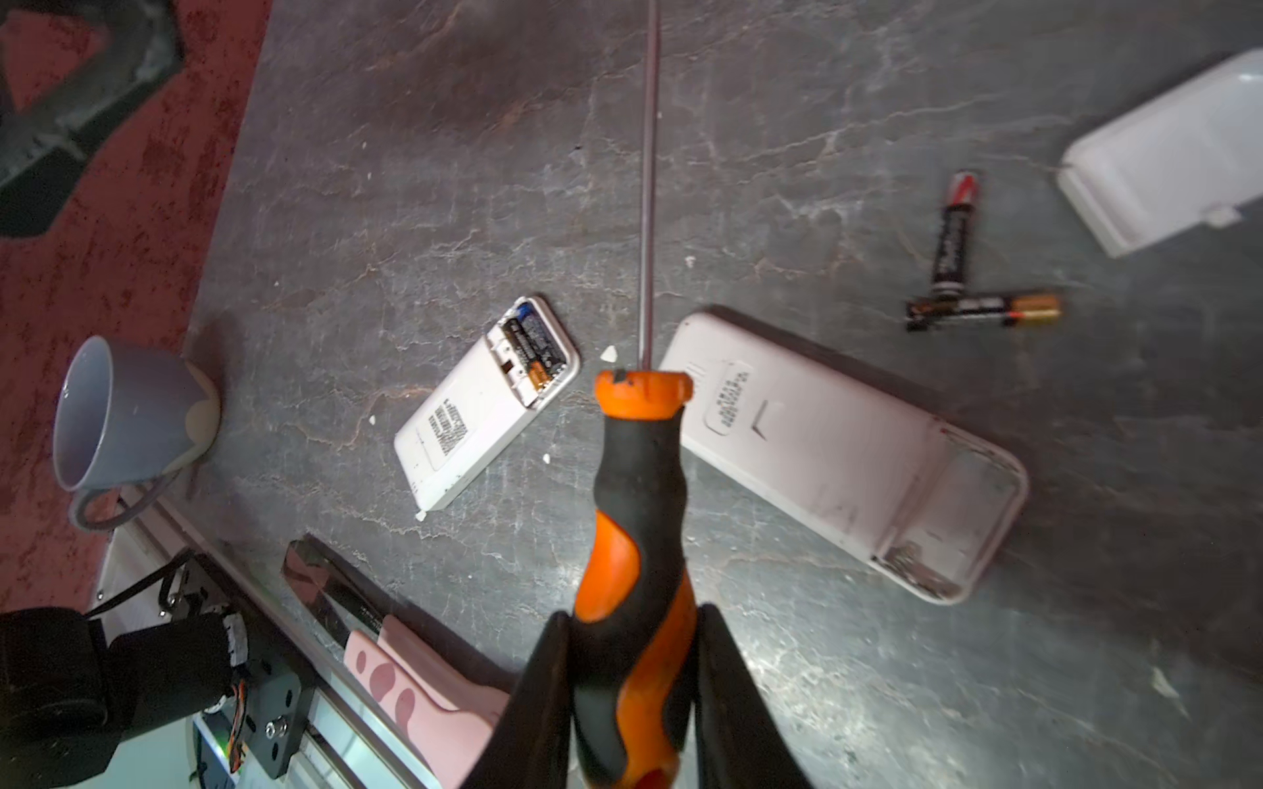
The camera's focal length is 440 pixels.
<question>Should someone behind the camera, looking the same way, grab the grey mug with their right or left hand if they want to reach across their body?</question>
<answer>Right.</answer>
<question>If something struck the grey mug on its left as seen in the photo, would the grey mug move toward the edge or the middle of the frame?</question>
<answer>The middle.</answer>
